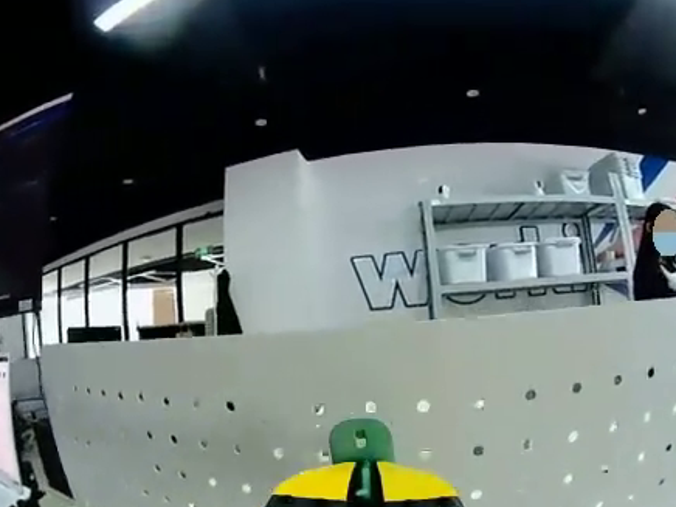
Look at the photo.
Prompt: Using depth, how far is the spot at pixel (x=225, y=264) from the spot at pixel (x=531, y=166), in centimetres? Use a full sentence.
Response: The distance of the spot at pixel (x=225, y=264) from the spot at pixel (x=531, y=166) is about 279.3 centimetres.

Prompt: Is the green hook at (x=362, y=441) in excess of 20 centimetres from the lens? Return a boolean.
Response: False

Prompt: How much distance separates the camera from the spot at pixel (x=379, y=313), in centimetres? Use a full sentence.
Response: Looking through the camera, the spot at pixel (x=379, y=313) is about 256.5 centimetres away.

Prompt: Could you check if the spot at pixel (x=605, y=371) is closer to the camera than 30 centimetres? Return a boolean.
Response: True

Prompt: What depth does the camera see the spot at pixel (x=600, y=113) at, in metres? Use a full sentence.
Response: The estimated depth of the spot at pixel (x=600, y=113) from the camera is 1.986 metres.

